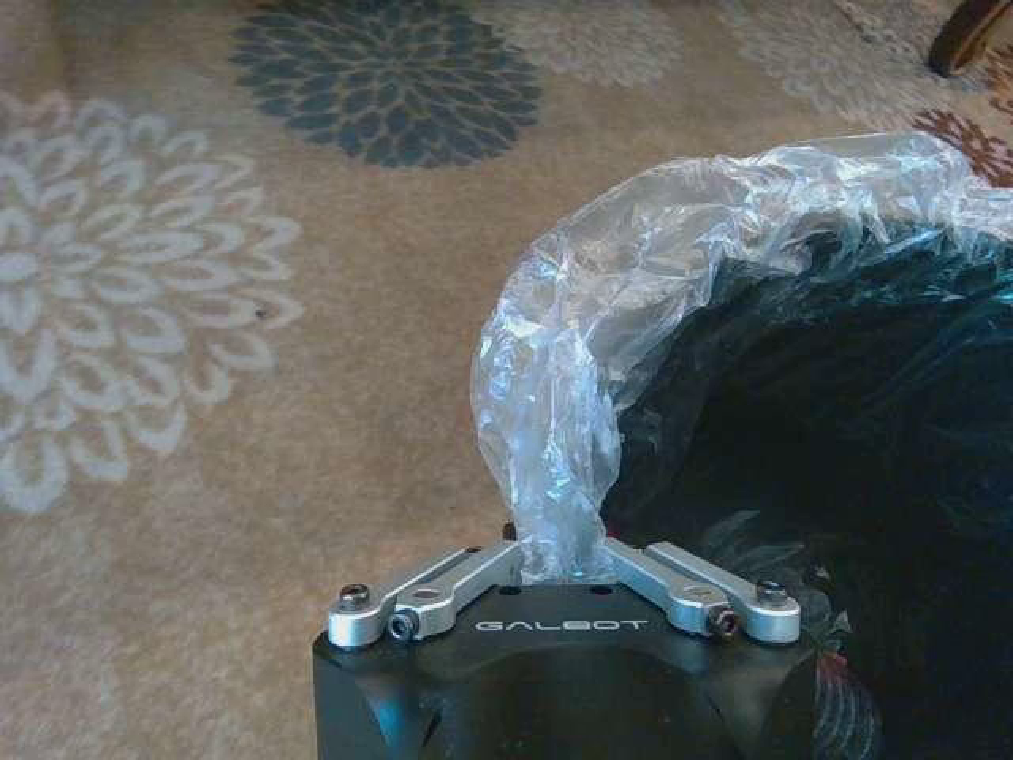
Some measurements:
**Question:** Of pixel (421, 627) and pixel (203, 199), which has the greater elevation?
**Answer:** pixel (421, 627)

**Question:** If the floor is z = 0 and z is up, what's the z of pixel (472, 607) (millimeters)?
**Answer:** 331

